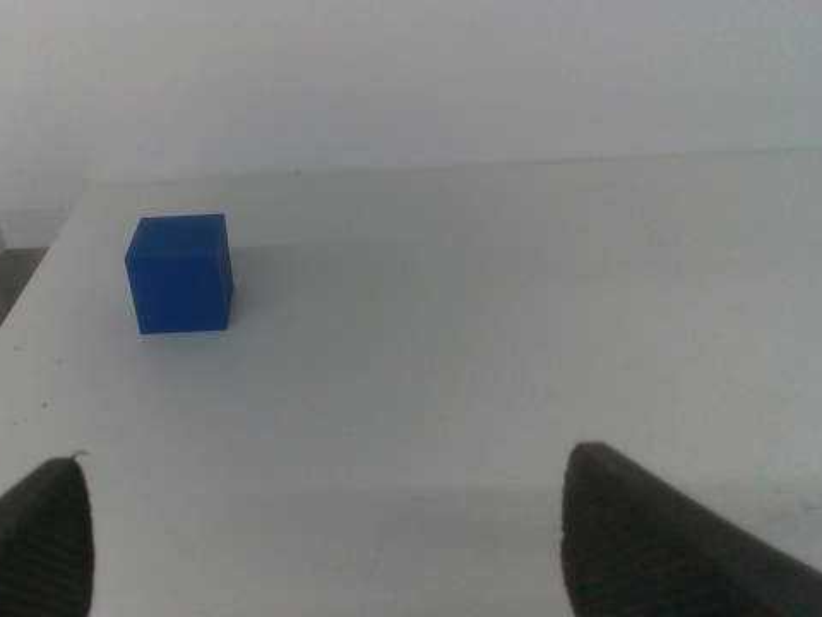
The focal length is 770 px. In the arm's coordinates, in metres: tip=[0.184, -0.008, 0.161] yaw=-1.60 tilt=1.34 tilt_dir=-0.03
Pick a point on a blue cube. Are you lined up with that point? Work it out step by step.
Blue cube: pixel (177, 254)
Going straight down, the gripper lands: below the image
Error right in the image ≈ -0.069 m
Error up in the image ≈ 0.271 m
Image right, in the arm's axes = (cos(yaw), sin(yaw)) = (cos(-1.60), sin(-1.60)) = (-0.029, -1.000)
Image up, in the arm's axes = (-sin(yaw), cos(yaw)) = (1.000, -0.029)
Move = error right · image right + error up · image up = -0.069 · (-0.029, -1.000) + 0.271 · (1.000, -0.029) = (0.273, 0.061) m
Target = tip + move = (0.184, -0.008) + (0.273, 0.061) = (0.457, 0.053) m
Distance to move = √(0.273² + 0.061²) = 0.280 m
Lined up (within 0.02 m)? 0.280 ≥ 0.02, so no
